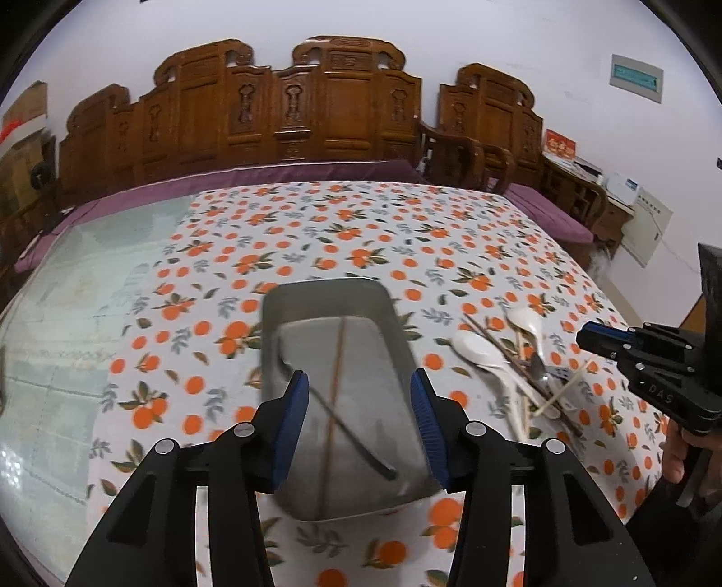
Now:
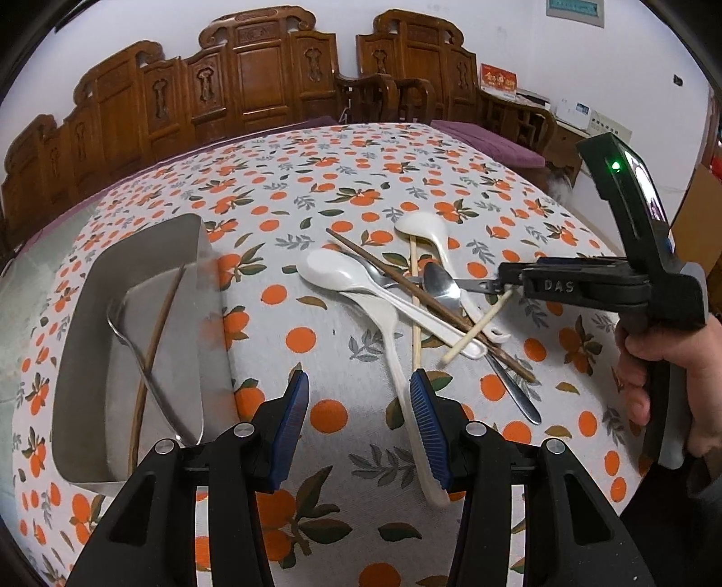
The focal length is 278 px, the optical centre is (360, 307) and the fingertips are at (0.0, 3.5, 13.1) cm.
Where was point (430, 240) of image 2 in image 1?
[531, 334]
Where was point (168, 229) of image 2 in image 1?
[348, 286]
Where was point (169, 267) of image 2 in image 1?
[330, 314]
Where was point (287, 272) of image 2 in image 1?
[439, 344]
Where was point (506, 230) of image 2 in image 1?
[572, 325]
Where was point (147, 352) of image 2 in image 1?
[327, 393]
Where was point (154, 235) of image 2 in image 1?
[332, 287]
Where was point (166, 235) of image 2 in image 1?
[344, 291]
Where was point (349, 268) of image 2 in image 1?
[490, 352]
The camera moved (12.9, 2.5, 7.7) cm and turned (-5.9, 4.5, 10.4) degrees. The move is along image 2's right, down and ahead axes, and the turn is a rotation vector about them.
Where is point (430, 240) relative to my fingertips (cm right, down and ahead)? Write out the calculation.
Same point in image 1: (531, 334)
Lens distortion: too large to triangulate
Depth by eye ≈ 24.4 cm
Right of the camera ≈ 6.4 cm
Down from the camera ≈ -6.1 cm
Offset = (right, down, depth) − fingertips = (6.4, -6.1, 24.4) − (0.0, 3.5, 13.1) = (6.4, -9.6, 11.3) cm
Between the fingers? no
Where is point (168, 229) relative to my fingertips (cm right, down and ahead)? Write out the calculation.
Same point in image 1: (348, 286)
Lens distortion: too large to triangulate
Depth by eye ≈ 19.7 cm
Right of the camera ≈ -17.1 cm
Down from the camera ≈ -7.0 cm
Offset = (right, down, depth) − fingertips = (-17.1, -7.0, 19.7) − (0.0, 3.5, 13.1) = (-17.1, -10.5, 6.6) cm
Between the fingers? no
